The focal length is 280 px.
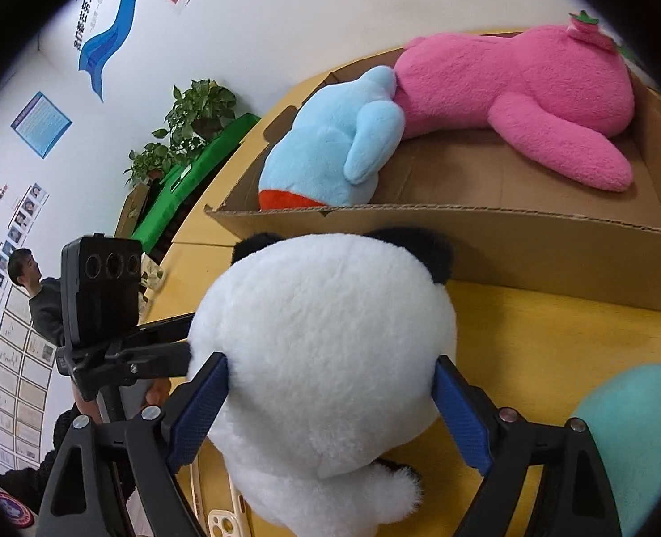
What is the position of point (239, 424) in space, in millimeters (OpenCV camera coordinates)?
(-42, 72, 107)

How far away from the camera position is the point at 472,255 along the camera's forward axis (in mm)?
144

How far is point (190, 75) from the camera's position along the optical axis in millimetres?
989

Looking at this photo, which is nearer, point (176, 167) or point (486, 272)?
point (486, 272)

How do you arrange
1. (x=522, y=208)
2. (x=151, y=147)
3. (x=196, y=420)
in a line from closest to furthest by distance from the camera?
(x=196, y=420) → (x=522, y=208) → (x=151, y=147)

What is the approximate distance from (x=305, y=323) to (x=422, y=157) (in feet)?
0.780

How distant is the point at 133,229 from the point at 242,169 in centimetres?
106.3

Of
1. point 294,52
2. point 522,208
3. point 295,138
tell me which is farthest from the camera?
point 294,52

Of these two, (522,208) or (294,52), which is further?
(294,52)

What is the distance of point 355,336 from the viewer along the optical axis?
10.6 centimetres

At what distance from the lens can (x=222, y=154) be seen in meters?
1.092

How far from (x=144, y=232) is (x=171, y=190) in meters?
0.230

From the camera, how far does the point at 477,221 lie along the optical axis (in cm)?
11.5

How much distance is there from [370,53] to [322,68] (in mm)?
201

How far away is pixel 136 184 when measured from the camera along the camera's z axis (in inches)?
69.35

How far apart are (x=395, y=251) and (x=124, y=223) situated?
1564 millimetres

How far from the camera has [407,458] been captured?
13.7cm

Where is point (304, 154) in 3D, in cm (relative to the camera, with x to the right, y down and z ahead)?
(-2.1, -9.2, 20.8)

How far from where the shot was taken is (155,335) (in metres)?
0.195

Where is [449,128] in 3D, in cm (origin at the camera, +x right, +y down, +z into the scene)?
(12.5, -14.9, 24.5)

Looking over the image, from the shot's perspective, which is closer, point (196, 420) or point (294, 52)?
point (196, 420)

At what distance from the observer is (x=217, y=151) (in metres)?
1.078

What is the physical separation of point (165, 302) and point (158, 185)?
1368 millimetres
